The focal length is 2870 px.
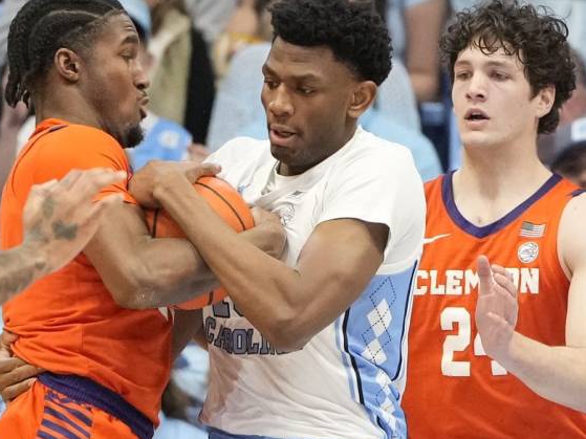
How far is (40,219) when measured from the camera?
683 centimetres

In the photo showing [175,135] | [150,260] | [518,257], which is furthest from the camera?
[175,135]

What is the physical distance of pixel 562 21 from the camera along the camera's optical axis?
997 cm

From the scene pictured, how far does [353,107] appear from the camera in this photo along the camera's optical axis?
812 centimetres

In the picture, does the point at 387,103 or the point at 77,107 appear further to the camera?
the point at 387,103

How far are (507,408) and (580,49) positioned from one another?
7.51m

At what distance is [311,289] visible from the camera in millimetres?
7406

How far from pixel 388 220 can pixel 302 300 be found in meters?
0.45

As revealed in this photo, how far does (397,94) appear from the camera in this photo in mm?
14985

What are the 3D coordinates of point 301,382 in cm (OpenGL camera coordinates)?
(2, -44, -780)

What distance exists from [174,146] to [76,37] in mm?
6246

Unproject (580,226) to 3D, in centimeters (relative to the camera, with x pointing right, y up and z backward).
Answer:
(91, -2, -911)

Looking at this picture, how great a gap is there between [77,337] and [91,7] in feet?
3.26

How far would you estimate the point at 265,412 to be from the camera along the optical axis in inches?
308

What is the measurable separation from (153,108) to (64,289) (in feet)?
24.2

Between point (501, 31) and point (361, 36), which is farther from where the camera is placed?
point (501, 31)

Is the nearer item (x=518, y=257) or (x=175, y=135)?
(x=518, y=257)

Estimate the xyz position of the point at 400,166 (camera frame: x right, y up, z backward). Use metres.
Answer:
(0.30, 0.15, -8.01)

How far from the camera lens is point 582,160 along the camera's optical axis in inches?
550

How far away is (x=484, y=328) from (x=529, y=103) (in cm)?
175

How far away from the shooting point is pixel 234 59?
1501 cm

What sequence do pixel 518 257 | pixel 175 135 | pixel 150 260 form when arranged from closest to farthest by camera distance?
pixel 150 260
pixel 518 257
pixel 175 135

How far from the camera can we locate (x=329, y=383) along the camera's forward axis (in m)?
7.78
